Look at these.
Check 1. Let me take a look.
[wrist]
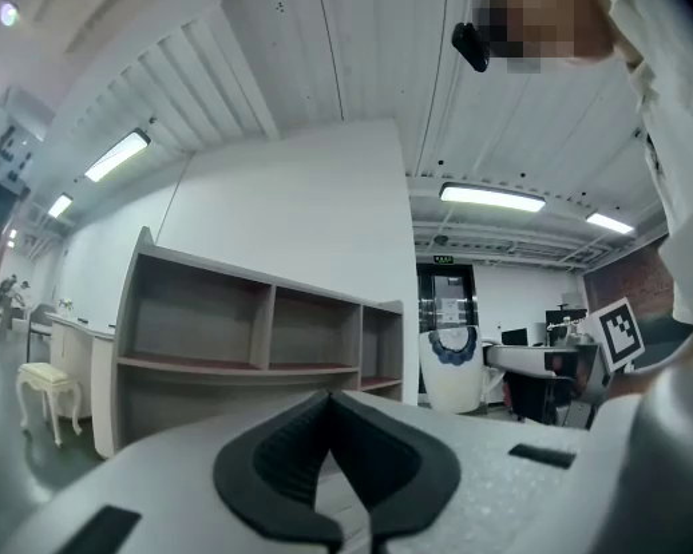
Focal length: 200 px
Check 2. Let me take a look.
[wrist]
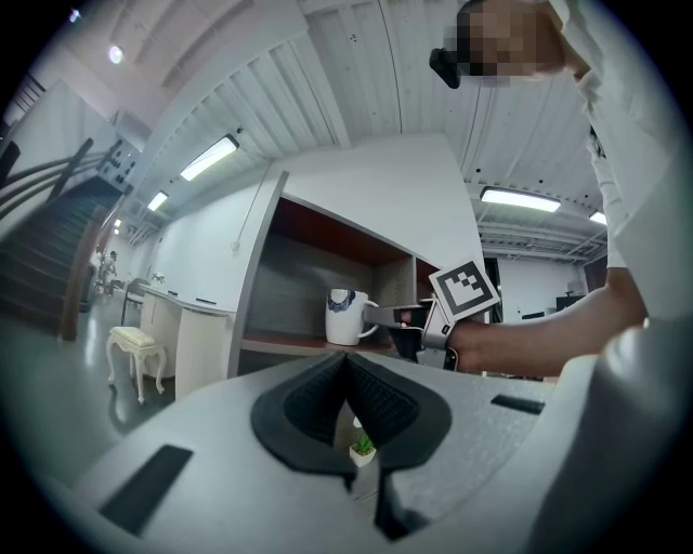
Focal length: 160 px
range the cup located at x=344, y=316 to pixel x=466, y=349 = 192 millimeters
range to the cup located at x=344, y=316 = 278 millimeters
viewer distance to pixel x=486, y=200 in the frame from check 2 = 1416 millimeters
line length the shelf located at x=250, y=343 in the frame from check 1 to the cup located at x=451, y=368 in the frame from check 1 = 506 millimeters
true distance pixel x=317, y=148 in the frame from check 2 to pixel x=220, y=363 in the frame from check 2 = 2176 millimeters
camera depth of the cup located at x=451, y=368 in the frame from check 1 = 191 millimeters
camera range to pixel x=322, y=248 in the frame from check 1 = 1128 millimeters
